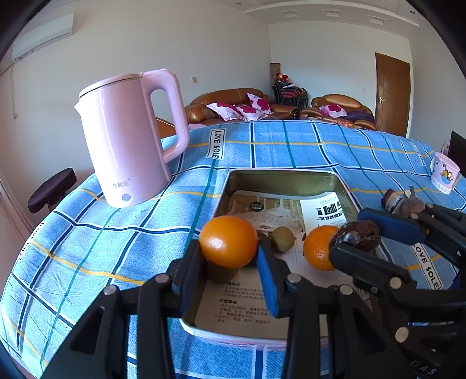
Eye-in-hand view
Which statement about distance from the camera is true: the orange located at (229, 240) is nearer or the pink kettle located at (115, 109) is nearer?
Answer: The orange is nearer.
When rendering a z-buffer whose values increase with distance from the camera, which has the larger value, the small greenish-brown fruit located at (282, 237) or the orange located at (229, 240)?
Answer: The small greenish-brown fruit.
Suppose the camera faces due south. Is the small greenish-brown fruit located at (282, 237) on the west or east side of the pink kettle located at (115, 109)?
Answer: West.
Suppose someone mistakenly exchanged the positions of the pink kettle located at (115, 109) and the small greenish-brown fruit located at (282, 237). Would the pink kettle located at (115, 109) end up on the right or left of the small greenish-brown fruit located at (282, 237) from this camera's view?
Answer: Right.
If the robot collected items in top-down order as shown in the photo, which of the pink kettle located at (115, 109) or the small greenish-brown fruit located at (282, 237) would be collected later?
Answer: The small greenish-brown fruit.
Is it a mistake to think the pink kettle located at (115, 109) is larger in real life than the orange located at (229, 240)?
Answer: No.
